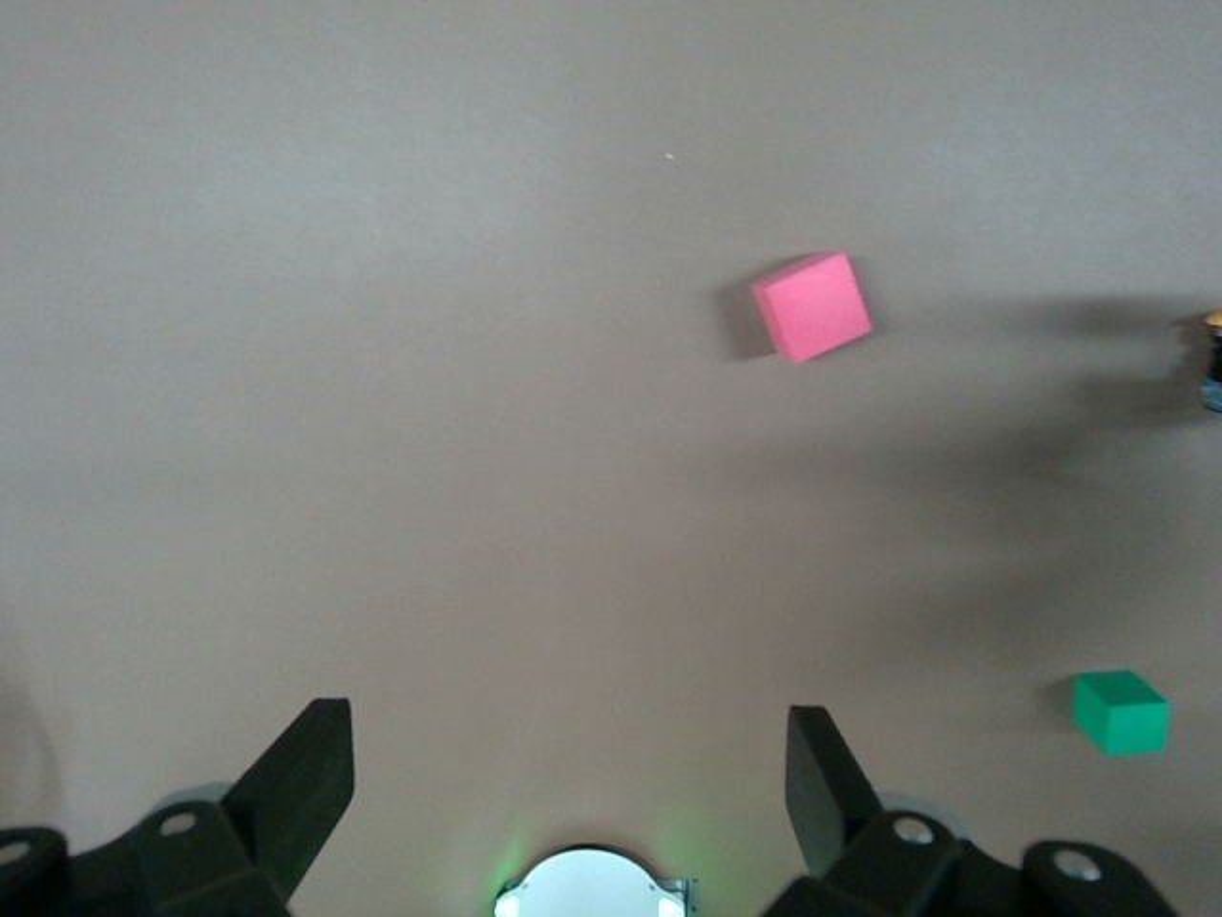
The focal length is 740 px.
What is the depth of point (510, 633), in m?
0.664
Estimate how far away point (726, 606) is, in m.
0.652
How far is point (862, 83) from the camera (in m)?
0.531
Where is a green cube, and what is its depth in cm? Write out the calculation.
Location: (1121, 711)
Endpoints: (1121, 671), (1121, 753)
Size in the image = 753 - 671 = 82 px
Real size ≈ 7.1 cm
Distance from the camera = focal length × real size / size in the image = 740 × 7.1 / 82 = 64.1 cm
